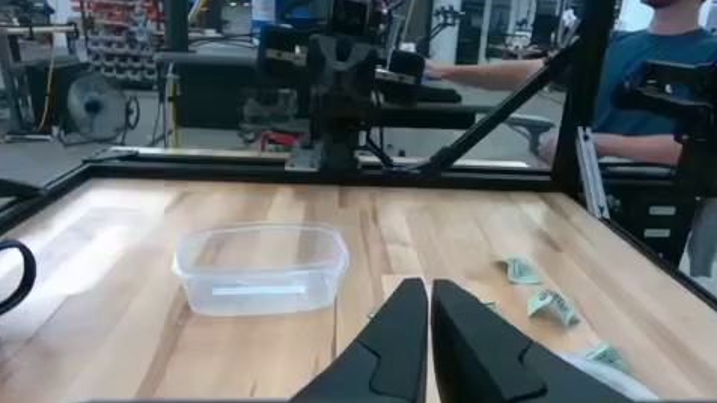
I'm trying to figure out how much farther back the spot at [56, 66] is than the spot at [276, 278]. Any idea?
Around 276 centimetres deeper.
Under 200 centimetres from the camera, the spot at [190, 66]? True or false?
true
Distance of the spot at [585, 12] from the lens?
66 centimetres or so.
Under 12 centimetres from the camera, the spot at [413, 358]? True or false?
true
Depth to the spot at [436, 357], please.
Its depth is about 9 centimetres.
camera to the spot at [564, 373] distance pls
Around 6 centimetres.
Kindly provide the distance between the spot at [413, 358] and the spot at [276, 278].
It comes to 36 centimetres.
